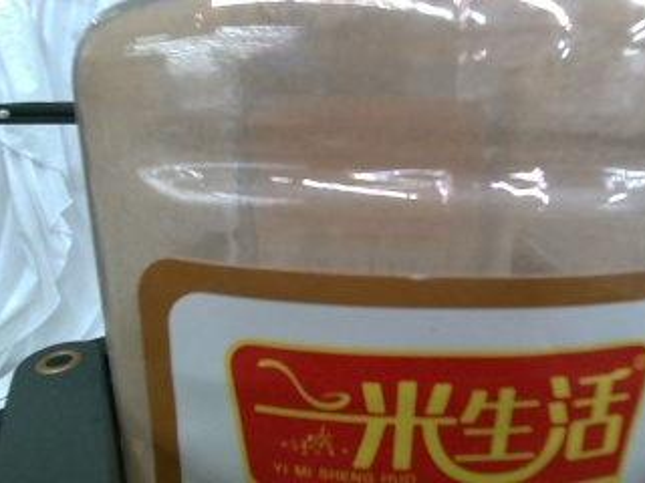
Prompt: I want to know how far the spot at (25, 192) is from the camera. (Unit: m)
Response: 1.447 m from the camera.

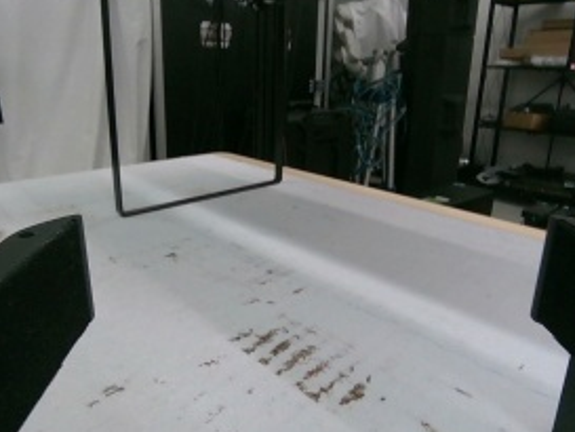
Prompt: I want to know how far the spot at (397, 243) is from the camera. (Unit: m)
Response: 0.369 m from the camera.

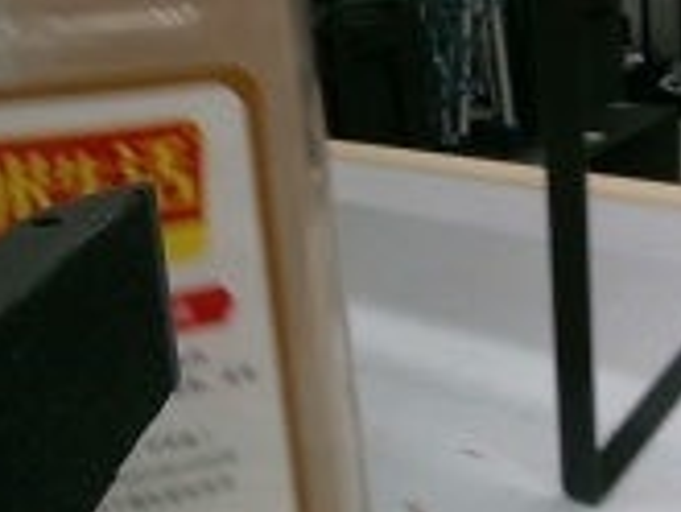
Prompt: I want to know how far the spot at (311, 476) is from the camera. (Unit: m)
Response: 0.147 m from the camera.

